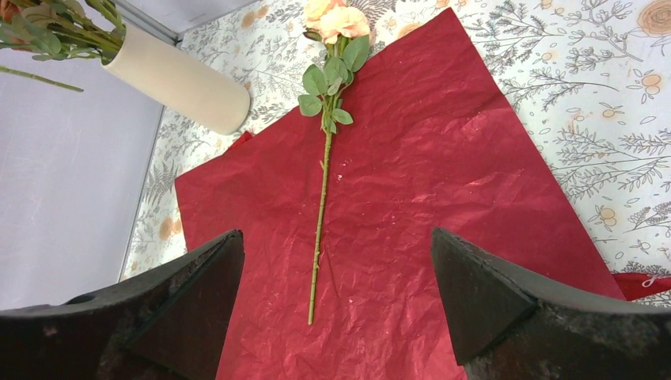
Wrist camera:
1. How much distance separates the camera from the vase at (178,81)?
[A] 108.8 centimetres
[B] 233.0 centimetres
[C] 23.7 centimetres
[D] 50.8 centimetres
D
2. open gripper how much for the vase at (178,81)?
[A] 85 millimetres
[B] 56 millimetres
A
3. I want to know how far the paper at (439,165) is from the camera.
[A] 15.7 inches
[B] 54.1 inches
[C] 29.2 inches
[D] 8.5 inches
A
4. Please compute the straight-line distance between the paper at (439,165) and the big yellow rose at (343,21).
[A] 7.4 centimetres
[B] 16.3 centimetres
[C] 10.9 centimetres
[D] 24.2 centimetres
D
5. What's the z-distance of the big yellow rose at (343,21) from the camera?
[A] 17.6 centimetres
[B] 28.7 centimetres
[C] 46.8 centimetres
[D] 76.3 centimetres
C
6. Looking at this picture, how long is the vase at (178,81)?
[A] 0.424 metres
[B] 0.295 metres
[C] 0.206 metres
C
